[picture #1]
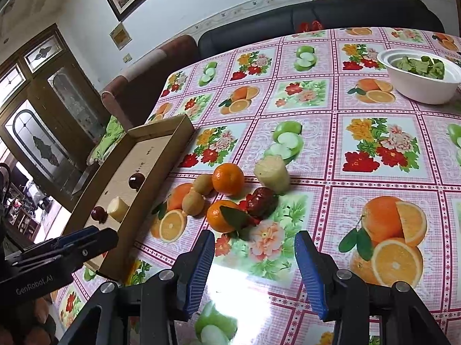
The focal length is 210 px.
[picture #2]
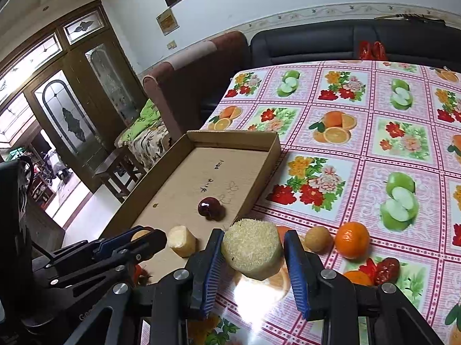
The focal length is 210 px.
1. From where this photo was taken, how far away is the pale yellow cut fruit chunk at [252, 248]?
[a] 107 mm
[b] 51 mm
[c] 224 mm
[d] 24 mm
a
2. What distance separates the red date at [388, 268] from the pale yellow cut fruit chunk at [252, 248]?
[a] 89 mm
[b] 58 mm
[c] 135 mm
c
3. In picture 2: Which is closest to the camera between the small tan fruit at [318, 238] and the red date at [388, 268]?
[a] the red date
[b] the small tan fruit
a
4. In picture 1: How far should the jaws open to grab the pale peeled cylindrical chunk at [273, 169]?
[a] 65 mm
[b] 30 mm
b
